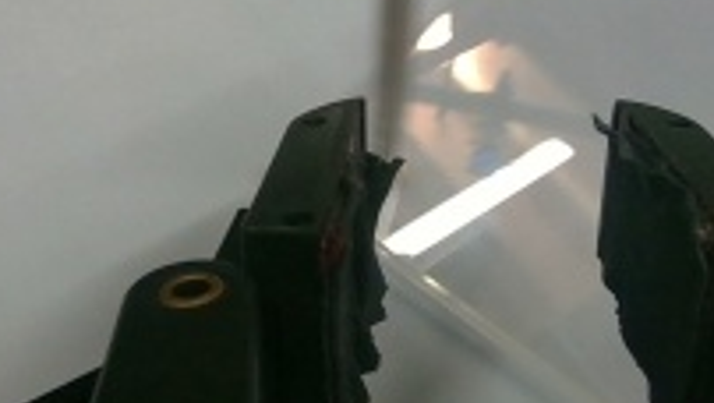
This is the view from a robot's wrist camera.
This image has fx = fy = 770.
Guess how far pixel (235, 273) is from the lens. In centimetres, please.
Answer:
The camera is 7.3 centimetres from pixel (235, 273).
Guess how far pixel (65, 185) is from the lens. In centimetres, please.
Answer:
The camera is 14.4 centimetres from pixel (65, 185).
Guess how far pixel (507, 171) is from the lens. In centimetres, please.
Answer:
The camera is 14.9 centimetres from pixel (507, 171).
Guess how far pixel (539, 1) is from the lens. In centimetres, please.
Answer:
The camera is 17.3 centimetres from pixel (539, 1).
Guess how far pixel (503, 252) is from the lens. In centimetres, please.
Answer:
The camera is 14.0 centimetres from pixel (503, 252).
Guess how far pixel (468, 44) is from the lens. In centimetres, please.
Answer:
The camera is 16.6 centimetres from pixel (468, 44).
